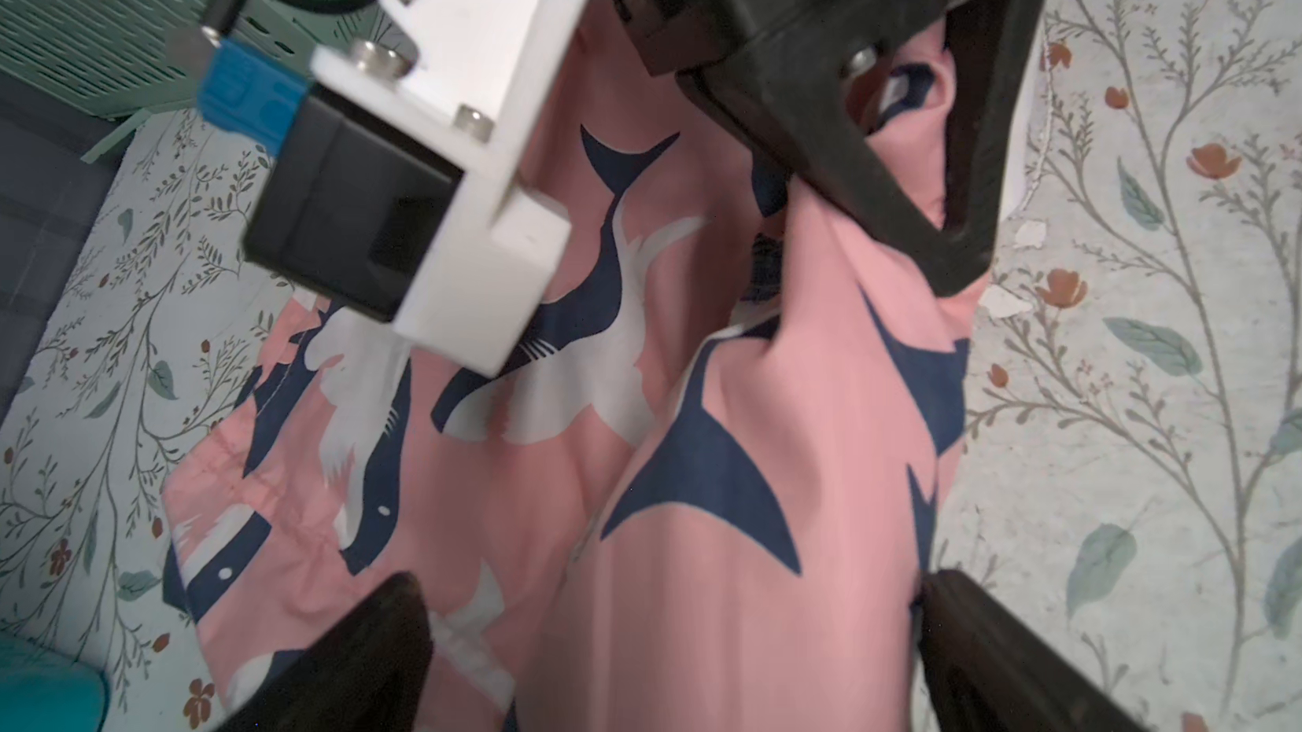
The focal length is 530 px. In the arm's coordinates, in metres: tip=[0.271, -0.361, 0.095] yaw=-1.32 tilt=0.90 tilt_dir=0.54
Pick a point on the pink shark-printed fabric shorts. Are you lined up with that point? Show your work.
Pink shark-printed fabric shorts: at (760, 493)
Where the gripper would land if lowered vertically: (757, 564)
Gap right in the picture: about 0.018 m
Gap up in the picture: about 0.015 m
Picture right, in the arm's axes = (cos(yaw), sin(yaw)) = (cos(-1.32), sin(-1.32)) = (0.248, -0.969)
Picture up, in the arm's axes = (-sin(yaw), cos(yaw)) = (0.969, 0.248)
Move = gap right * picture right + gap up * picture up = 0.018 * (0.248, -0.969) + 0.015 * (0.969, 0.248) = (0.019, -0.014) m
Goal = tip + move = (0.271, -0.361) + (0.019, -0.014) = (0.290, -0.375) m
Distance to move = sqrt(0.019^2 + (-0.014)^2) = 0.024 m
Lined up (within 0.02 m)? 0.024 >= 0.02, so no
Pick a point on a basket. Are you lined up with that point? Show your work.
Basket: at (73, 28)
Where the gripper would land if lowered vertically: (757, 564)
Gap right in the picture: about -0.353 m
Gap up in the picture: about 0.257 m
Picture right, in the arm's axes = (cos(yaw), sin(yaw)) = (cos(-1.32), sin(-1.32)) = (0.248, -0.969)
Picture up, in the arm's axes = (-sin(yaw), cos(yaw)) = (0.969, 0.248)
Move = gap right * picture right + gap up * picture up = -0.353 * (0.248, -0.969) + 0.257 * (0.969, 0.248) = (0.161, 0.406) m
Goal = tip + move = (0.271, -0.361) + (0.161, 0.406) = (0.432, 0.045) m
Distance to move = sqrt(0.161^2 + 0.406^2) = 0.437 m
Lined up (within 0.02 m)? 0.437 >= 0.02, so no
